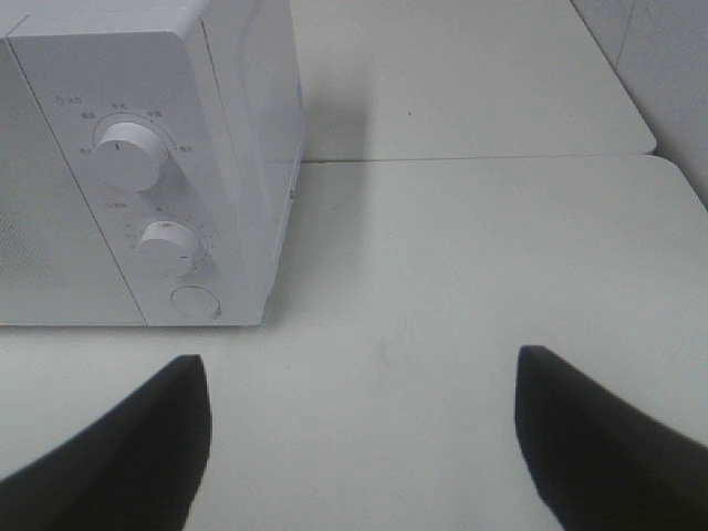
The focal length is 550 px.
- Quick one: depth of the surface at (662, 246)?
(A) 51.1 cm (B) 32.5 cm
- (A)
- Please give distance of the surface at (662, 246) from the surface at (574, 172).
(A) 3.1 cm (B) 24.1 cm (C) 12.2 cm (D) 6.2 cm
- (C)
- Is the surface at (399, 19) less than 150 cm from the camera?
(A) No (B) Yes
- (B)
